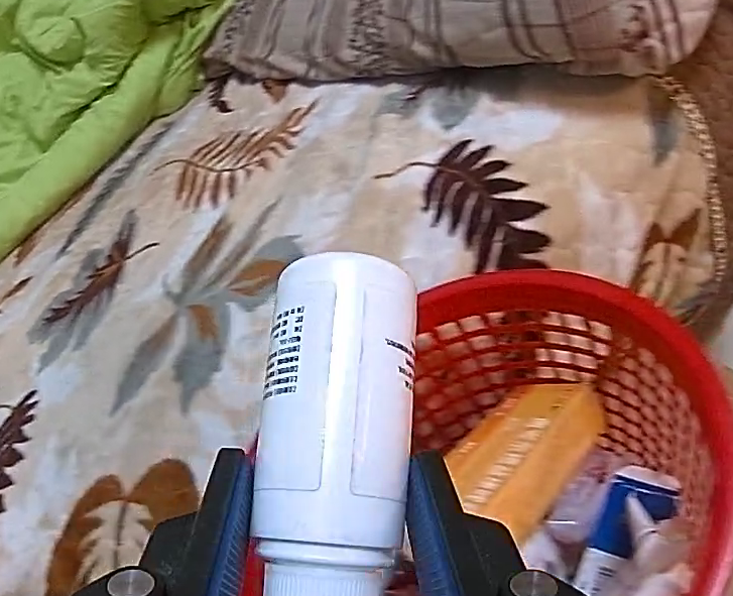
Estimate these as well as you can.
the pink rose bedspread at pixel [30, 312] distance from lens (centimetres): Not in frame
the white plastic bottle camera range (centimetres): 11
distance the point at [445, 311] to the point at [590, 141] (centimetres): 16
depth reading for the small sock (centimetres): Small sock not found
the point at [609, 102] depth estimate (centimetres): 36
